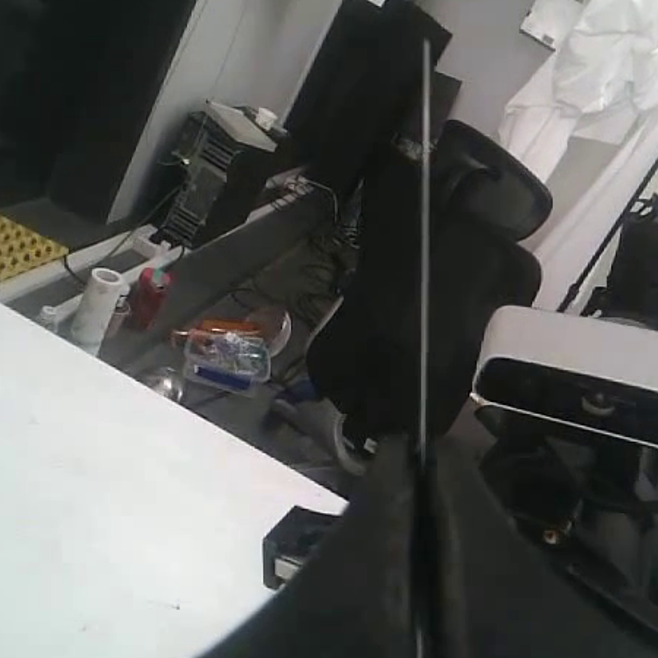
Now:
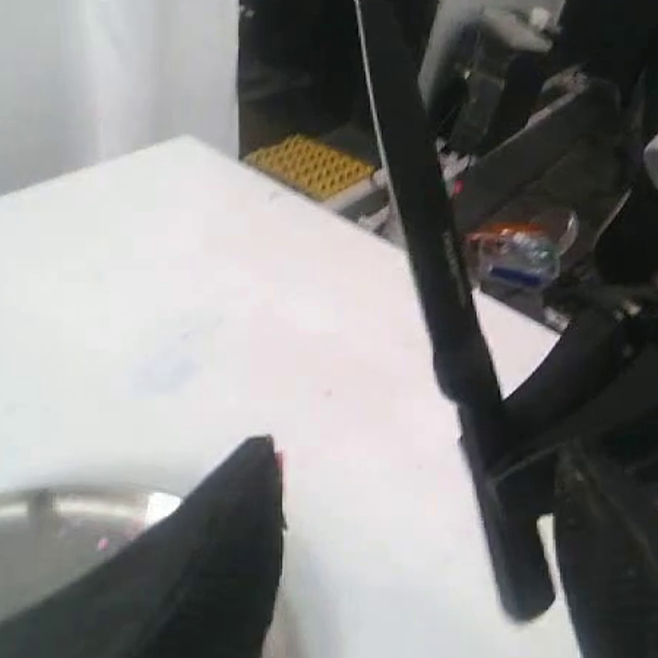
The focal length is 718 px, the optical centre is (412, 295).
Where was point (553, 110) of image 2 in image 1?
[273, 209]
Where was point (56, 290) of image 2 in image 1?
out of view
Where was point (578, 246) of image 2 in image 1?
[290, 348]
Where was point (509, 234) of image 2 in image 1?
[220, 333]
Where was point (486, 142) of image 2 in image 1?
[202, 234]
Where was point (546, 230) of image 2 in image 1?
[258, 330]
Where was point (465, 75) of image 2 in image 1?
[185, 162]
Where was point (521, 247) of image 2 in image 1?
[231, 347]
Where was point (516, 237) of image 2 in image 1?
[227, 336]
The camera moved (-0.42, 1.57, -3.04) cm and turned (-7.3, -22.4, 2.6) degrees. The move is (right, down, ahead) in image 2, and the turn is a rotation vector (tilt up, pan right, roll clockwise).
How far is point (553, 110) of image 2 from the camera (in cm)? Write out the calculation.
Same point in image 1: (273, 209)
Lens distortion: small
With the camera's turn undone = (273, 209) rotated by (7.3, 22.4, -2.6) degrees = (552, 113)
Parallax in y = 113 - 110 = 3 px, too small to triangulate
Estimated depth ≈ 360.1 cm
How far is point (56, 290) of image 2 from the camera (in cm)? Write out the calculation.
Same point in image 1: out of view, so can't triangulate
Estimated depth ≈ 65.0 cm
